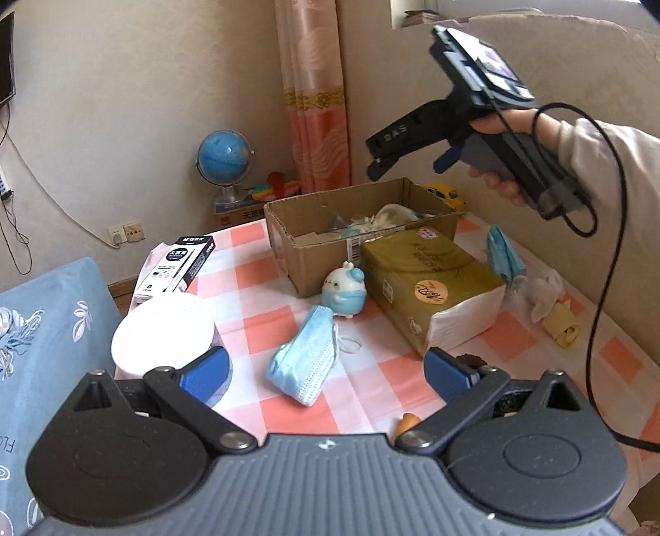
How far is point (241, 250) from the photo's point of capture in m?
0.457

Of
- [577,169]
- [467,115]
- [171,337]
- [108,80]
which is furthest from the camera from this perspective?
[108,80]

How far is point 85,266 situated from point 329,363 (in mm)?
767

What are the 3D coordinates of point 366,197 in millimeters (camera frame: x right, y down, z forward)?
(62, -121, 458)

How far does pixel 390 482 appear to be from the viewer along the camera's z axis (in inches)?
1.85

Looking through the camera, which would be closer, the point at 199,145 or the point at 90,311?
the point at 90,311

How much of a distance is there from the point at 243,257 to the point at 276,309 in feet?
0.433

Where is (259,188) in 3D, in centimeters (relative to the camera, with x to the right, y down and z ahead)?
(-26.9, -35.8, 118.8)

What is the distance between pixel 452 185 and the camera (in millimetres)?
541

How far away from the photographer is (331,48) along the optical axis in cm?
72.2

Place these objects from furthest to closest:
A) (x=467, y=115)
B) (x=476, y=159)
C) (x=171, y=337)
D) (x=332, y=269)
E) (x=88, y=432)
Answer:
(x=332, y=269), (x=476, y=159), (x=171, y=337), (x=467, y=115), (x=88, y=432)

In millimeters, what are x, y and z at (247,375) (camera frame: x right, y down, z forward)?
(-74, 93, 273)

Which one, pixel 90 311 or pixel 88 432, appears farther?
pixel 90 311

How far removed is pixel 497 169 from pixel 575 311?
21.4 cm

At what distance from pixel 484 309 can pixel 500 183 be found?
11.7 cm

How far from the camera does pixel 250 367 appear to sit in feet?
0.918

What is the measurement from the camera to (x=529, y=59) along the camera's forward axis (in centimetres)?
27.4

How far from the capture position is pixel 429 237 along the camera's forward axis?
327 mm

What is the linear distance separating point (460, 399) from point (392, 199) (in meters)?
0.437

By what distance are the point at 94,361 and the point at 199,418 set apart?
79.2 centimetres

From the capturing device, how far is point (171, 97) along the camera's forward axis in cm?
94.3

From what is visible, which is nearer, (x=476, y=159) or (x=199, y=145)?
(x=476, y=159)

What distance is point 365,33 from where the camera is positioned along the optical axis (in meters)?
0.612
